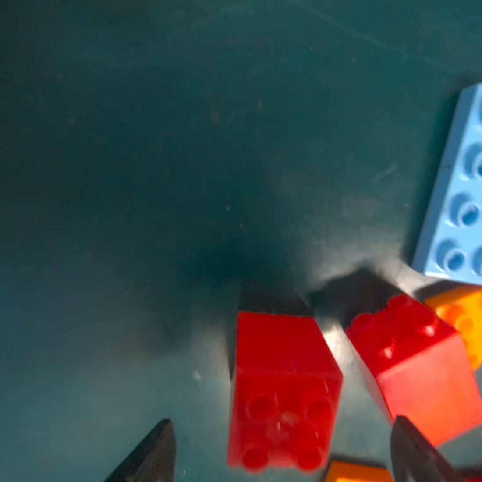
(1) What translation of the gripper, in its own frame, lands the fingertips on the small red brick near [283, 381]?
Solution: 0.0 cm right; 1.7 cm up; 0.1 cm back
